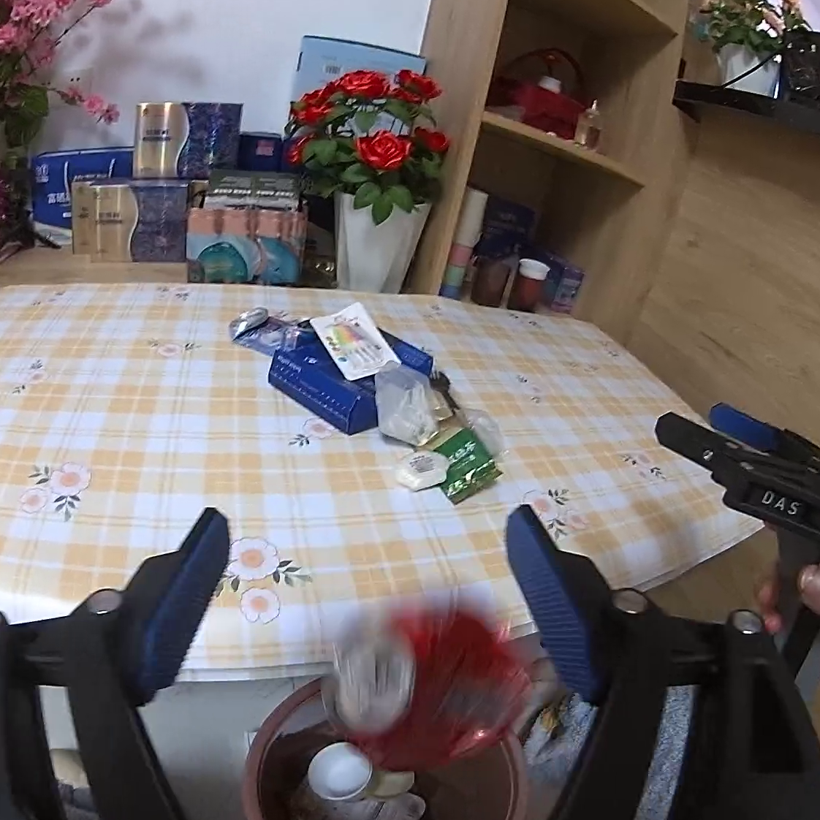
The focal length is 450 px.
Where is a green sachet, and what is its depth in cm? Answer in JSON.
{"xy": [471, 465], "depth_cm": 39.8}
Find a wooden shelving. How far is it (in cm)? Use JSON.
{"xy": [560, 147], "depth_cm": 67.5}
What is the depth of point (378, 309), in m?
0.713
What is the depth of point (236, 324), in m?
0.549
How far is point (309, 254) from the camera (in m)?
0.959
